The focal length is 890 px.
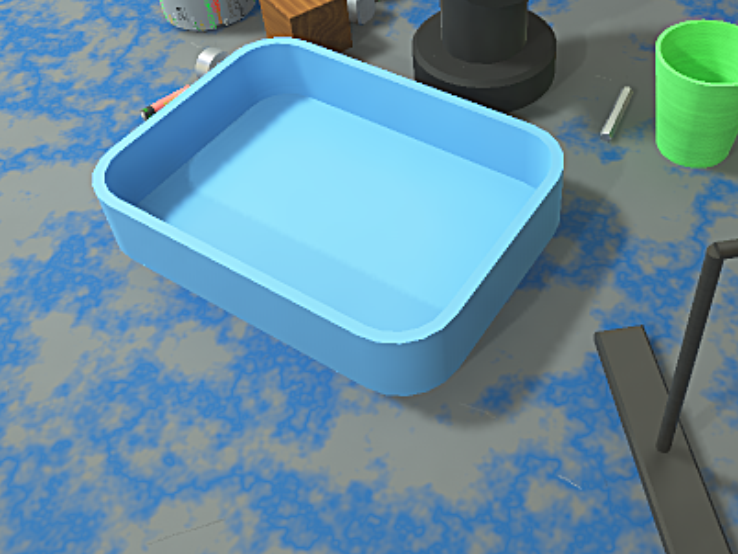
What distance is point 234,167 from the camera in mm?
668

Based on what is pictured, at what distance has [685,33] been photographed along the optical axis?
60.5 centimetres

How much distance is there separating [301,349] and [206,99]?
221 millimetres

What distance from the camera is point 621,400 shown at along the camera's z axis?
503mm

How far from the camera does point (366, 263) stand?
0.60 m

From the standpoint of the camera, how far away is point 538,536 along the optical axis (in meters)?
0.47

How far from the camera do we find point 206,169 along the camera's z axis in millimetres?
669

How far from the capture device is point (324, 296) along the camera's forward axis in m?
0.58

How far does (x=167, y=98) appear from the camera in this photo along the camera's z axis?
2.350 ft

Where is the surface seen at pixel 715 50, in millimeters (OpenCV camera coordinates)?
(248, -162, 612)

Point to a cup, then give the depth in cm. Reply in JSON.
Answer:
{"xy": [705, 109], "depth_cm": 57.5}

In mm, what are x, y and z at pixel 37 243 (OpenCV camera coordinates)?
(-230, -25, 641)
